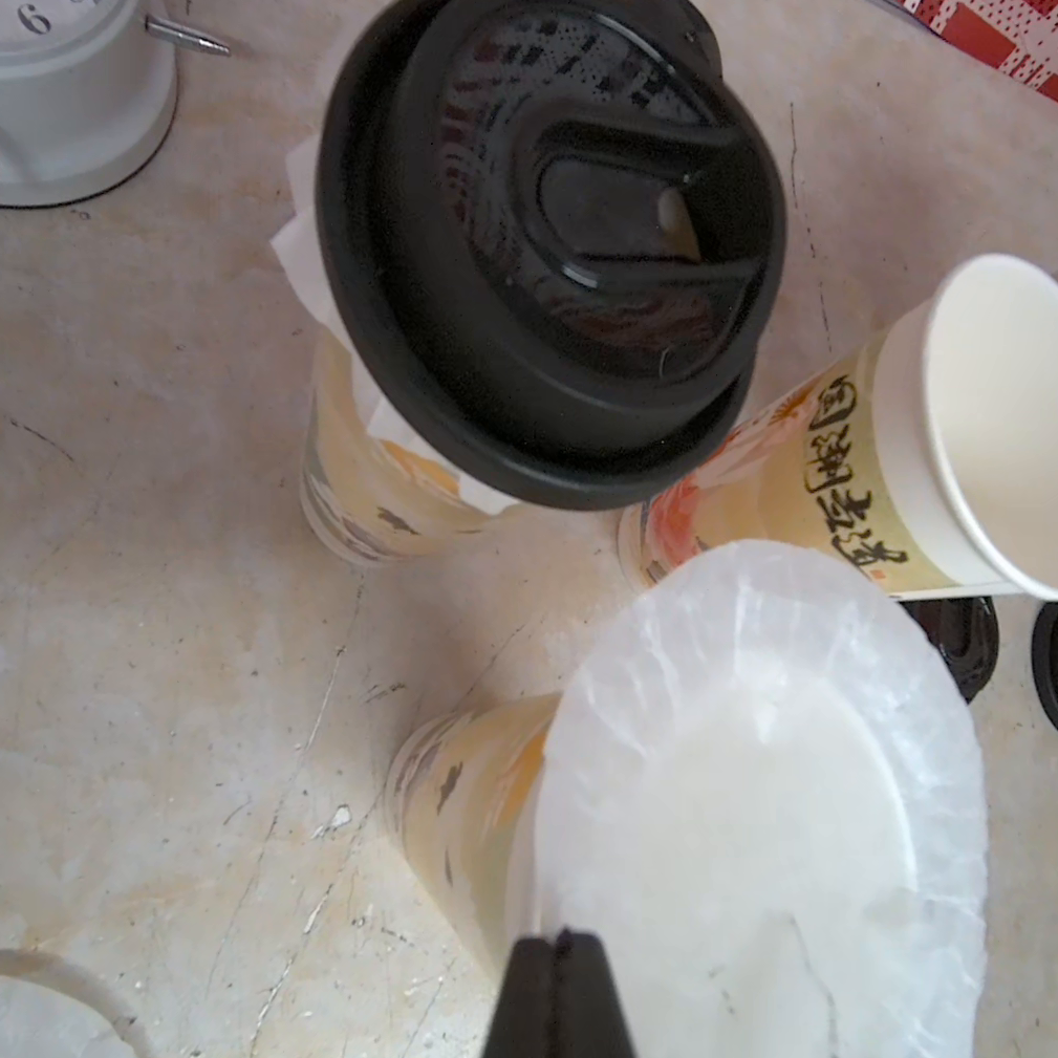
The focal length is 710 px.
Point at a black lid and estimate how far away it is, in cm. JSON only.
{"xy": [548, 236], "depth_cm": 11.1}
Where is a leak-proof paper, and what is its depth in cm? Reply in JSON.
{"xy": [768, 826], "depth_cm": 11.3}
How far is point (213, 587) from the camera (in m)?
0.25
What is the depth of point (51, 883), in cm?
21.8
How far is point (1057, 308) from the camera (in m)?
0.20
